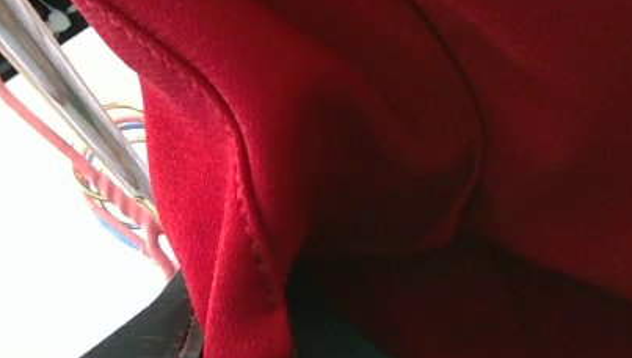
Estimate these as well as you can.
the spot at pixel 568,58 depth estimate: 13 cm.
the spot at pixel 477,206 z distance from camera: 15 cm.
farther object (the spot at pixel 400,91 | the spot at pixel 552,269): The spot at pixel 552,269.
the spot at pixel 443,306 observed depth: 15 cm.
